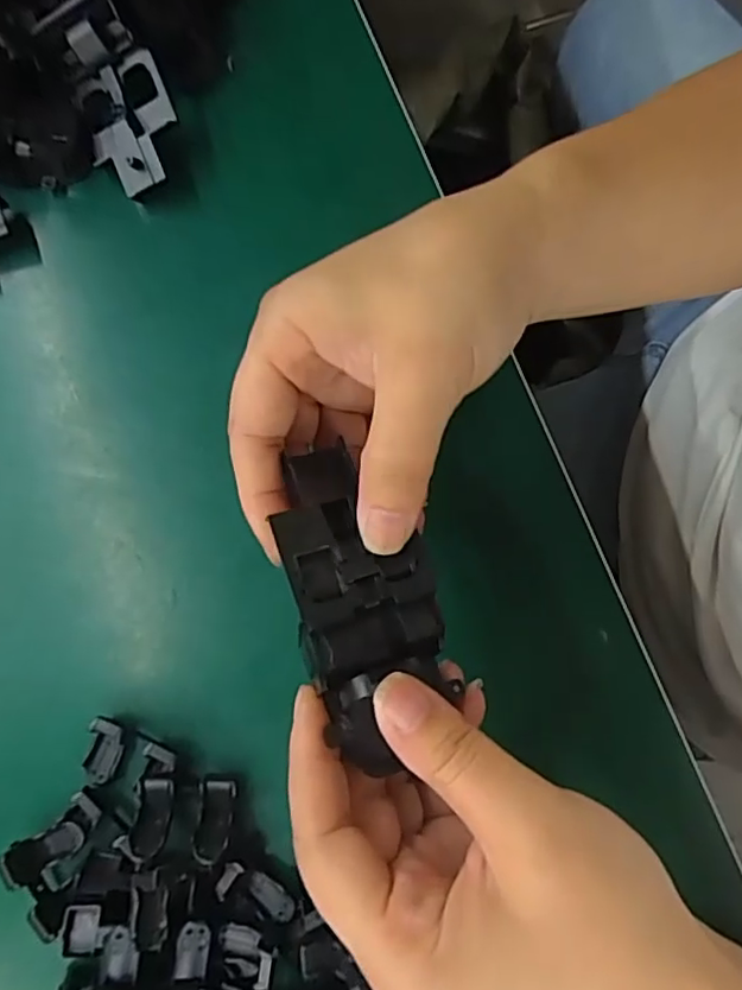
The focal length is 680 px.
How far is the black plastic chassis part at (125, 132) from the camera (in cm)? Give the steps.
Edge pixels: (125, 55), (140, 195)
Physical span ≈ 6.1 cm
Apparent span = √((140 − 125)² + (195 − 55)²) = 141 px
Depth = focal length × physical span ÷ apparent span = 680 × 6.1 ÷ 141 = 29.4 cm
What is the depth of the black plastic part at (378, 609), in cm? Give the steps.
Edge pixels: (320, 449), (404, 771)
Physical span ≈ 10.2 cm
Apparent span = √((404 − 320)² + (771 − 449)²) = 333 px
Depth = focal length × physical span ÷ apparent span = 680 × 10.2 ÷ 333 = 20.8 cm
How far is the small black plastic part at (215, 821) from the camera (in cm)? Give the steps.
Edge pixels: (221, 777), (208, 866)
Physical span ≈ 3.3 cm
Apparent span = √((221 − 208)² + (866 − 777)²) = 90 px
Depth = focal length × physical span ÷ apparent span = 680 × 3.3 ÷ 90 = 24.9 cm
